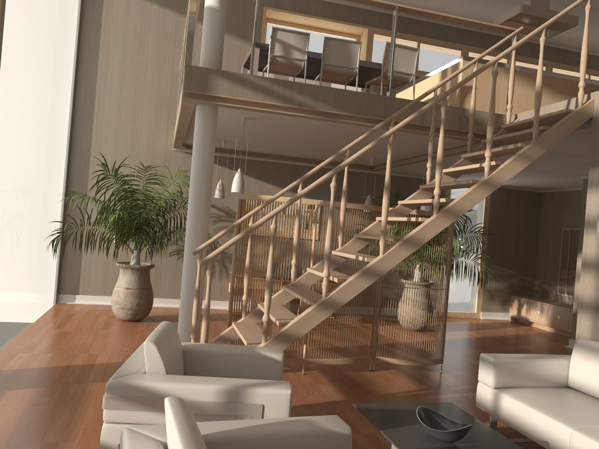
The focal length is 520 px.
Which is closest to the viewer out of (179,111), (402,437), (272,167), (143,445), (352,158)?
(143,445)

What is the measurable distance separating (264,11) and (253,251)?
16.0ft

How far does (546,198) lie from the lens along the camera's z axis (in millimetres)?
9441

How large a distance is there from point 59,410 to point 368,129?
153 inches

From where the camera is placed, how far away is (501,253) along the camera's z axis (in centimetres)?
937

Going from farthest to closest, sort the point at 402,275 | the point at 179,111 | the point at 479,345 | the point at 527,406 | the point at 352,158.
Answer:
the point at 402,275 > the point at 479,345 > the point at 179,111 > the point at 352,158 > the point at 527,406

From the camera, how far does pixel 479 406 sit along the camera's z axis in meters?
3.69

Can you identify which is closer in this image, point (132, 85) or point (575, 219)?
point (132, 85)

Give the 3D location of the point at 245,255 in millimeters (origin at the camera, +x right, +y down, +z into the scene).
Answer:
(-505, 295, 4895)

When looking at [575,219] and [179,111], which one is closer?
[179,111]

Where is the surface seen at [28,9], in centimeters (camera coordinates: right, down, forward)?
(-254, -203, 488)

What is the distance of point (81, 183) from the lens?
24.7ft

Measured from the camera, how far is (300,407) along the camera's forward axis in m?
3.97

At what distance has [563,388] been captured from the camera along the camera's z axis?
3.67m

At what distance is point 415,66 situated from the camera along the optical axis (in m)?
5.90

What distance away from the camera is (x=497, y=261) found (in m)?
9.36

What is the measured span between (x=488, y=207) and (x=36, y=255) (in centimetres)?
724

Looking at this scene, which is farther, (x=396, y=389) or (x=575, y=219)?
(x=575, y=219)

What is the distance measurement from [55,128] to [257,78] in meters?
3.23

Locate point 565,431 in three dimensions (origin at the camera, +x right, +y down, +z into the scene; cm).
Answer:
(150, 117, 293)

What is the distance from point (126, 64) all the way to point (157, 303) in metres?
3.58

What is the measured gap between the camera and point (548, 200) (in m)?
9.38

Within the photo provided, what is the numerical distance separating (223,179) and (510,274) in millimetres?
5440
